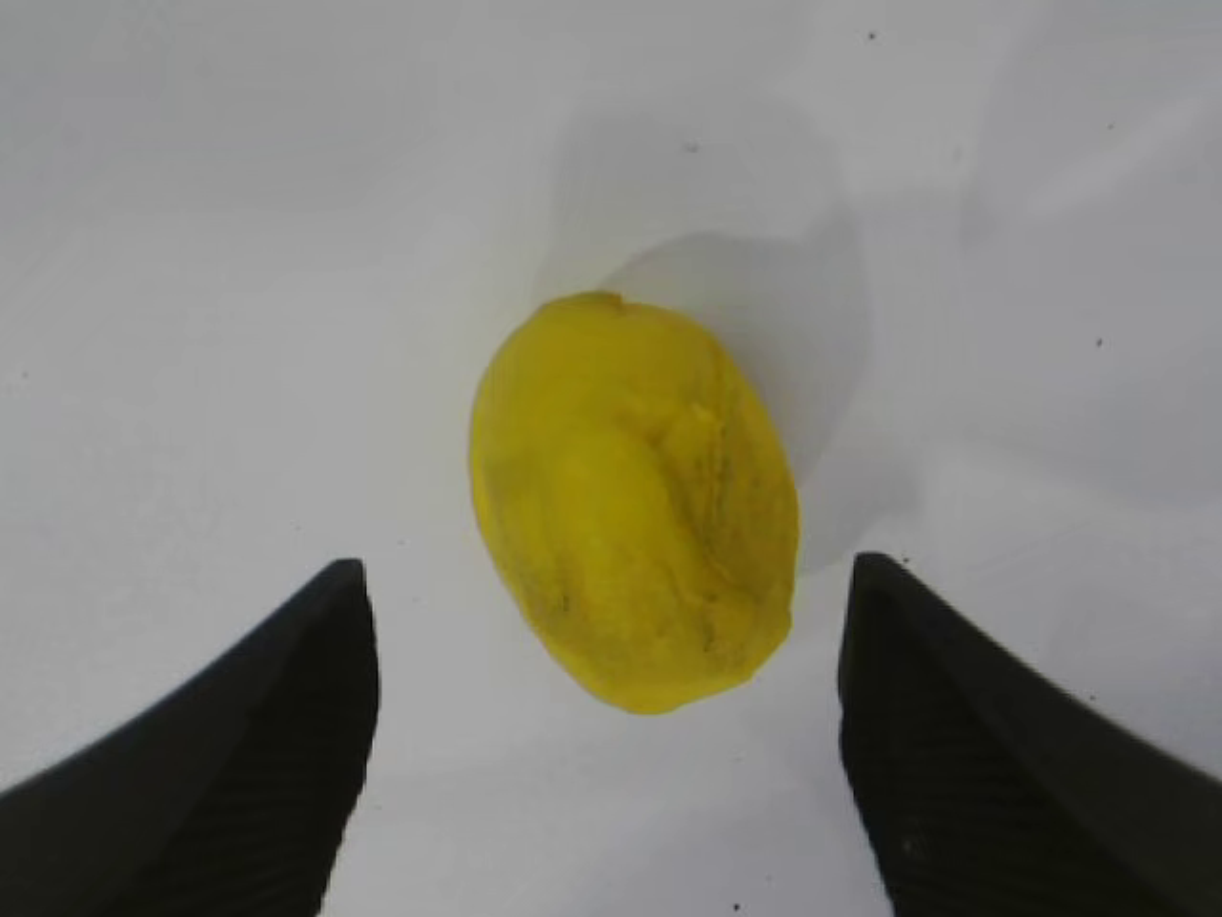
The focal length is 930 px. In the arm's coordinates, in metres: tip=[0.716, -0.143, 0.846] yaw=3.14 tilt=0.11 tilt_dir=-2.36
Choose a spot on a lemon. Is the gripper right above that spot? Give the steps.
Lemon: at (634, 501)
Going straight down, the gripper lands at: (591, 536)
Offset right in the image ≈ 0.007 m
Offset up in the image ≈ 0.004 m
Image right, in the arm's axes = (cos(yaw), sin(yaw)) = (cos(3.14), sin(3.14)) = (-1.000, 0.002)
Image up, in the arm's axes = (-sin(yaw), cos(yaw)) = (-0.002, -1.000)
Move = offset right · image right + offset up · image up = 0.007 · (-1.000, 0.002) + 0.004 · (-0.002, -1.000) = (-0.007, -0.004) m
Goal = tip + move = (0.716, -0.143) + (-0.007, -0.004) = (0.709, -0.147) m
Distance to move = √((-0.007)² + (-0.004)²) = 0.008 m
Lined up (within 0.02 m)? 0.008 < 0.02, so yes
